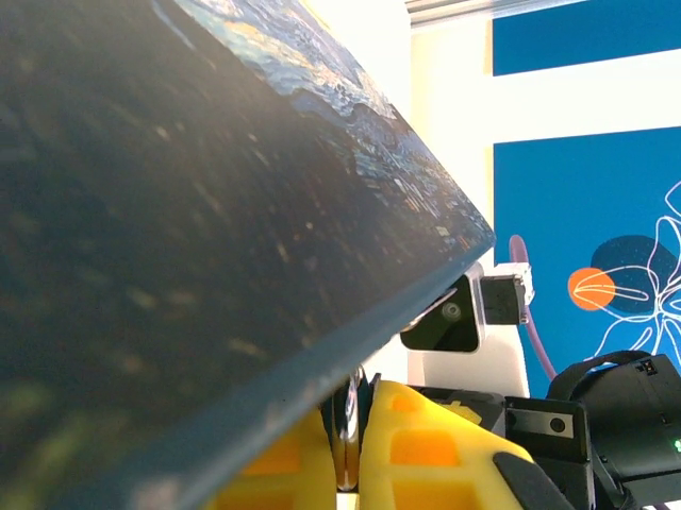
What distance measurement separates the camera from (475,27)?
0.69m

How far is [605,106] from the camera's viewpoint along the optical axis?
614 millimetres

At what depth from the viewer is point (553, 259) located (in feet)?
2.04

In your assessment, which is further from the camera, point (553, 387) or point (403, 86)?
point (403, 86)

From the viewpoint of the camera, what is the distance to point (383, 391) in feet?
0.28

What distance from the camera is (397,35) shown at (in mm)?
607

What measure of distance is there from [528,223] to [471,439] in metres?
0.64

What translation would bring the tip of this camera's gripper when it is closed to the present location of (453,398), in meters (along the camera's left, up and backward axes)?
(-0.050, -0.031, -0.096)

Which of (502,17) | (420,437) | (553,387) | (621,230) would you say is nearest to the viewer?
(420,437)

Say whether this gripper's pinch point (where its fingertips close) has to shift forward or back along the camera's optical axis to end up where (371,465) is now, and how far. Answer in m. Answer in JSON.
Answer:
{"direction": "back", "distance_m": 0.033}

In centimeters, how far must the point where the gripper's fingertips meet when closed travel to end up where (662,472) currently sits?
22.0

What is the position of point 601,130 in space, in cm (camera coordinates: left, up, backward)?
(-38.6, 18.4, -61.4)

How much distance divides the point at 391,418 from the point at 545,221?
637mm

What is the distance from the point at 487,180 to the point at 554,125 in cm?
12.6

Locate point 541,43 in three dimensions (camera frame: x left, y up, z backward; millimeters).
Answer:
(-315, 333, -652)

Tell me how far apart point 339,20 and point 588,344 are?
0.54 m

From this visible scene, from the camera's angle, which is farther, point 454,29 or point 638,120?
point 454,29

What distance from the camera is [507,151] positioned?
2.158 ft

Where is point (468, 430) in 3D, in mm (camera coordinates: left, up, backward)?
(-21, -30, -70)

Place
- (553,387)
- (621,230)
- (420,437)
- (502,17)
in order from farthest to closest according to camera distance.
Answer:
(502,17) > (621,230) > (553,387) > (420,437)

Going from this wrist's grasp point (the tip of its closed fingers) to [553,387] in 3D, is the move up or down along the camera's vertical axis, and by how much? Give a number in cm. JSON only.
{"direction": "down", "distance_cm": 4.5}

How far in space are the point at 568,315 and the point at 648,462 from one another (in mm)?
435

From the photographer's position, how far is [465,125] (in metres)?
0.68

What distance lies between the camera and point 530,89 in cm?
65.3

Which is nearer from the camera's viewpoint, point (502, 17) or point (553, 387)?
point (553, 387)

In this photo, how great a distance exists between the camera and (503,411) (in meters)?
0.17
